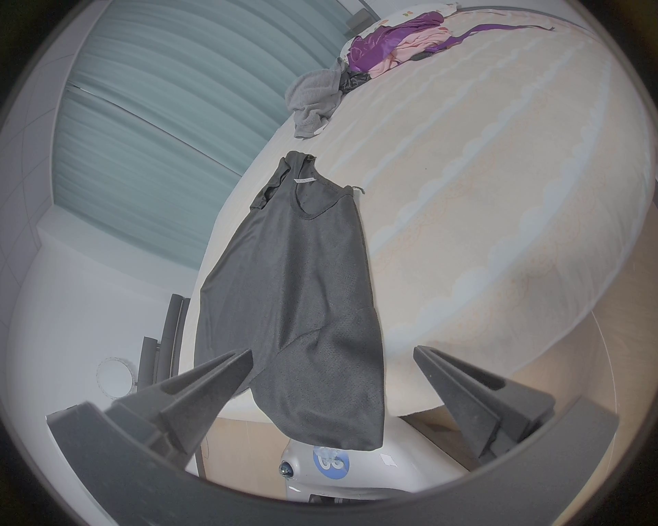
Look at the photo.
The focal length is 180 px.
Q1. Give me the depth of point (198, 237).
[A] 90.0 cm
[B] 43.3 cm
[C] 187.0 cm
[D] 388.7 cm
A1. C

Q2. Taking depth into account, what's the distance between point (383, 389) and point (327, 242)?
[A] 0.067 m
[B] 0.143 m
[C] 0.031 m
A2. B

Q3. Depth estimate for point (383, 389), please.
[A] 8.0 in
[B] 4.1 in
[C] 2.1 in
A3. B

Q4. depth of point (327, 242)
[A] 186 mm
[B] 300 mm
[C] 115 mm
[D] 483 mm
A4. A

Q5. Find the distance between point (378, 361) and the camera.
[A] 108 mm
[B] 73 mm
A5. A

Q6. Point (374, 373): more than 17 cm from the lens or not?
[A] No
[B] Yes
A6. A

